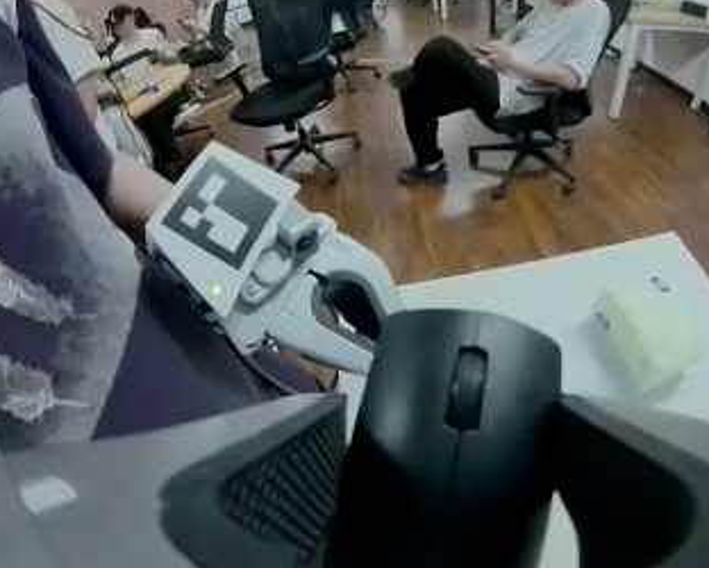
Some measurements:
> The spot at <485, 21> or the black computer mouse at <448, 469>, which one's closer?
black computer mouse at <448, 469>
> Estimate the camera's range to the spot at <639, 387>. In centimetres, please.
33.4
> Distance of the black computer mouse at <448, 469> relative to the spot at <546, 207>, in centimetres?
184.1
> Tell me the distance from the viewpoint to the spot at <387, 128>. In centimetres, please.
241.2
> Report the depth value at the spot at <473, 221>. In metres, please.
1.665
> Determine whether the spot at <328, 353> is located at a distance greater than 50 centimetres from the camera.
nope
